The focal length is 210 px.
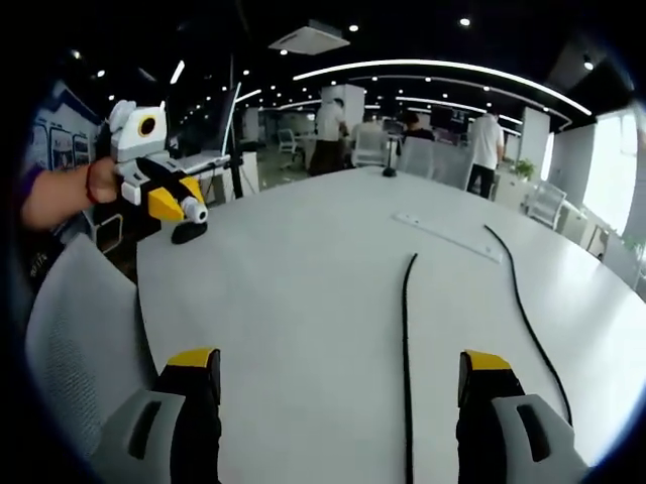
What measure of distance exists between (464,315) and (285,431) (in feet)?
0.908

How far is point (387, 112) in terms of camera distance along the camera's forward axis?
4.756m

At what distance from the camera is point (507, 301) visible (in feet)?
0.899

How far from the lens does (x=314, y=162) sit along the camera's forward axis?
147.59 inches

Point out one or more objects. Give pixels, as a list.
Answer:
- cable (406, 341)

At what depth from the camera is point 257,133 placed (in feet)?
16.039

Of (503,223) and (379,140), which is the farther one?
(379,140)

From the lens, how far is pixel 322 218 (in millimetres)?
523

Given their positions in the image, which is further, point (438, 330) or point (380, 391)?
point (438, 330)

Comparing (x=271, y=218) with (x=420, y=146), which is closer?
(x=271, y=218)

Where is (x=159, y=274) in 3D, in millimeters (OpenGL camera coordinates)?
(-336, -46, -319)

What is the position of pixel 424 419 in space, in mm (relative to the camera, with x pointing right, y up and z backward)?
(91, -166, -147)

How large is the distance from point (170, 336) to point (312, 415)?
8.40 inches

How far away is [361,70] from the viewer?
12.695ft

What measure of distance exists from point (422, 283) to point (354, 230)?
204 millimetres

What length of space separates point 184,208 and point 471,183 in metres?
2.971

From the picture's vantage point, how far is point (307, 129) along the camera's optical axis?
4851 mm

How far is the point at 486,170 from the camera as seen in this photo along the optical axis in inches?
80.00
